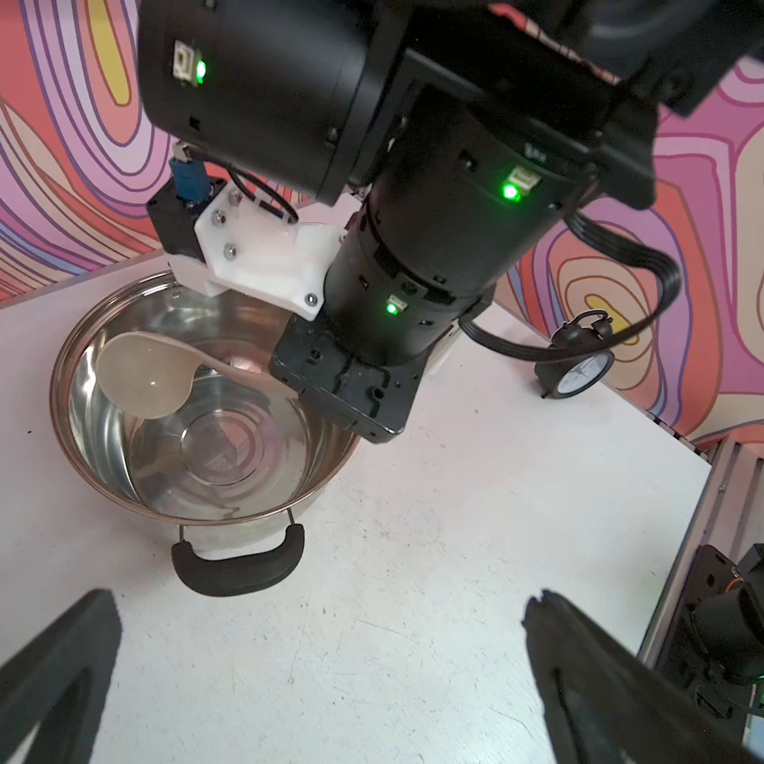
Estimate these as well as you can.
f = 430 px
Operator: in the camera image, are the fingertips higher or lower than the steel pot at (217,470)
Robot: lower
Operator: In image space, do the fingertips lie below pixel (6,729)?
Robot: no
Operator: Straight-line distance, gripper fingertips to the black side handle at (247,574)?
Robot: 18.5 cm
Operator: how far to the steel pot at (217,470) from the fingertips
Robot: 35.8 cm
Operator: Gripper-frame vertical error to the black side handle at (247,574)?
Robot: down: 13.3 cm
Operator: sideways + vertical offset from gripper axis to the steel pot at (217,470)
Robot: left: 10.8 cm and down: 19.0 cm
